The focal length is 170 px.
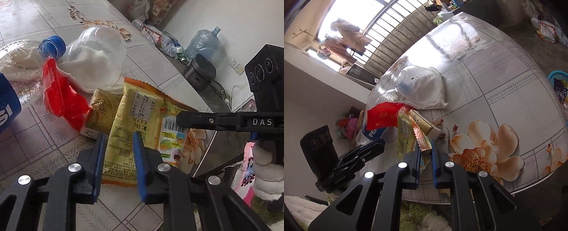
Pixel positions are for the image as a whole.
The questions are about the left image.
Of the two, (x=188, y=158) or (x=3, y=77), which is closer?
(x=3, y=77)

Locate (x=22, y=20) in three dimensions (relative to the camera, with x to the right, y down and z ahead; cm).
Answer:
(-22.1, -17.6, 21.4)

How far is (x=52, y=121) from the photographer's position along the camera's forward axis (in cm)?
16.4

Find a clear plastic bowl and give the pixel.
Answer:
(97, 59)

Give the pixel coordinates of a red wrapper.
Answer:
[62, 92]

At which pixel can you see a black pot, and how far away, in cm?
[200, 72], 121.3 cm

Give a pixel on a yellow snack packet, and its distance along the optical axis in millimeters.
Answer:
[145,113], 175 millimeters

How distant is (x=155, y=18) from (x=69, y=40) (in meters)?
1.573

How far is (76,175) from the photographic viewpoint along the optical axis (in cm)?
7.3

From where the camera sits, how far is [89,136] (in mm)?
172

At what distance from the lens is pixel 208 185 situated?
7.1cm

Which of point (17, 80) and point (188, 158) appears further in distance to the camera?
point (188, 158)

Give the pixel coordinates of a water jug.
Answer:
[202, 43]

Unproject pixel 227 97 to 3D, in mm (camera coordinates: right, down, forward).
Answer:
(968, -176, 1668)

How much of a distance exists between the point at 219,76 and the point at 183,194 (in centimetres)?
188.1

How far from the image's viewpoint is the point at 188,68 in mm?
1305

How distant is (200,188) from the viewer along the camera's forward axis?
0.075 metres

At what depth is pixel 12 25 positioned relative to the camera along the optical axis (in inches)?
7.66

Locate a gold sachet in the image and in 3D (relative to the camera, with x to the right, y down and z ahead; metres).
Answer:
[101,111], at (-0.040, -0.004, 0.164)

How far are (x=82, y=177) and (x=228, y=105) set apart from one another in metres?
1.755

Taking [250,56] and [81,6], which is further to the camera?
[250,56]

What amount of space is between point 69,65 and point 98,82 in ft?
0.154

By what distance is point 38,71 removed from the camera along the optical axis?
0.576ft
